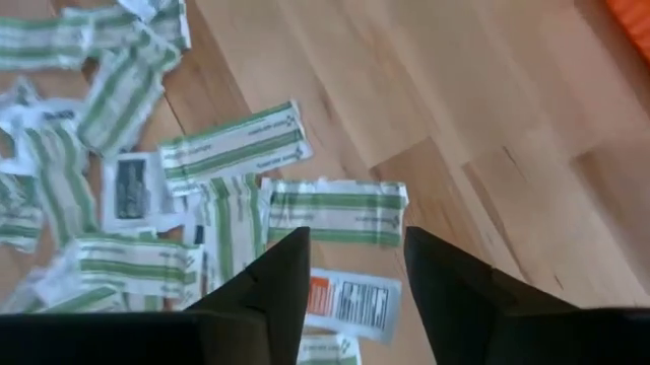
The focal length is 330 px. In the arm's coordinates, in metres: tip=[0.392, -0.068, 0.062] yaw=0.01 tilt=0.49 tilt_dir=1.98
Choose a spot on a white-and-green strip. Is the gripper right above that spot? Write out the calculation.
White-and-green strip: at (254, 145)
Spot straight below the gripper: (377, 227)
Offset right in the picture: about -0.071 m
Offset up in the picture: about 0.046 m
Picture right, in the arm's axes = (cos(yaw), sin(yaw)) = (cos(0.01), sin(0.01)) = (1.000, 0.010)
Picture up, in the arm's axes = (-sin(yaw), cos(yaw)) = (-0.010, 1.000)
Move = offset right * picture right + offset up * picture up = -0.071 * (1.000, 0.010) + 0.046 * (-0.010, 1.000) = (-0.071, 0.045) m
Goal = tip + move = (0.392, -0.068) + (-0.071, 0.045) = (0.321, -0.023) m
Distance to move = sqrt((-0.071)^2 + 0.045^2) = 0.084 m
Lined up (within 0.02 m)? 0.084 >= 0.02, so no
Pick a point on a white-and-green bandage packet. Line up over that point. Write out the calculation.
White-and-green bandage packet: at (46, 44)
Spot straight below the gripper: (377, 227)
Offset right in the picture: about -0.216 m
Offset up in the picture: about 0.117 m
Picture right, in the arm's axes = (cos(yaw), sin(yaw)) = (cos(0.01), sin(0.01)) = (1.000, 0.010)
Picture up, in the arm's axes = (-sin(yaw), cos(yaw)) = (-0.010, 1.000)
Move = offset right * picture right + offset up * picture up = -0.216 * (1.000, 0.010) + 0.117 * (-0.010, 1.000) = (-0.217, 0.115) m
Goal = tip + move = (0.392, -0.068) + (-0.217, 0.115) = (0.175, 0.047) m
Distance to move = sqrt((-0.217)^2 + 0.115^2) = 0.246 m
Already lined up (within 0.02 m)? 0.246 >= 0.02, so no
